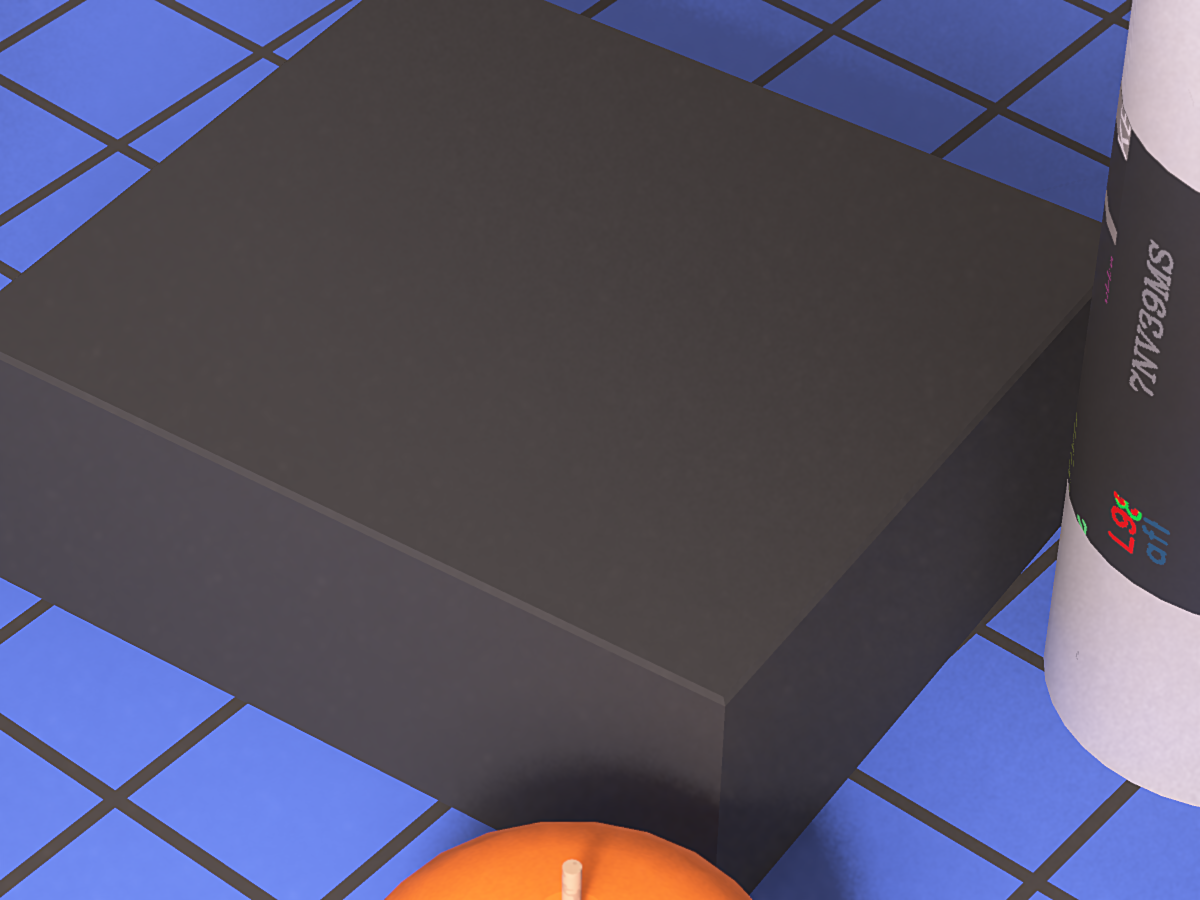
Q1. Depth to the spot at (162, 594), please.
A1. About 59.6cm

Q2. Need depth of the spot at (811, 727) from the camera.
A2. About 56.6cm

Q3. Depth reading at the spot at (694, 363)?
A3. About 58.6cm

Q4. Can you tell how far the spot at (233, 400) is from the camera?
A4. About 57.7cm

Q5. From the camera, how far is the spot at (713, 409)?
A5. About 57.8cm

Q6. Report the depth value at the spot at (653, 777).
A6. About 55.0cm

